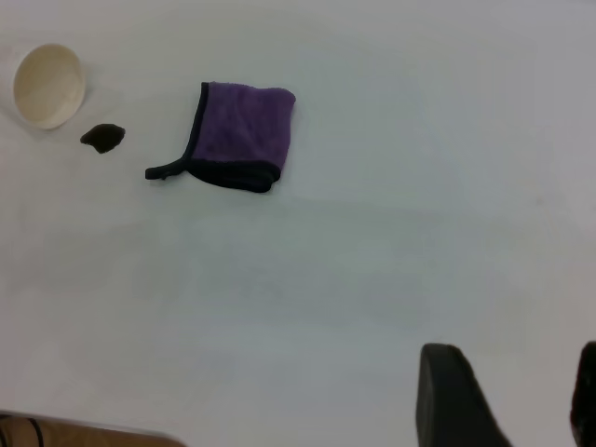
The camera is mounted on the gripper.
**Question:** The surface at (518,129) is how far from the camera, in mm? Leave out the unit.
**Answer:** 597

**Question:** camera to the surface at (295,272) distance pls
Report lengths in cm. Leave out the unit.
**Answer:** 51.6

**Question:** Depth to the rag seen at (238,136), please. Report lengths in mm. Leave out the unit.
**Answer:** 583

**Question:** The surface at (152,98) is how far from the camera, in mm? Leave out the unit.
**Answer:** 627

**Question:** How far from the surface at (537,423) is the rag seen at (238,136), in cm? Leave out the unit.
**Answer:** 37.5

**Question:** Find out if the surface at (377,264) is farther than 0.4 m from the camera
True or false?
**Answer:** True.

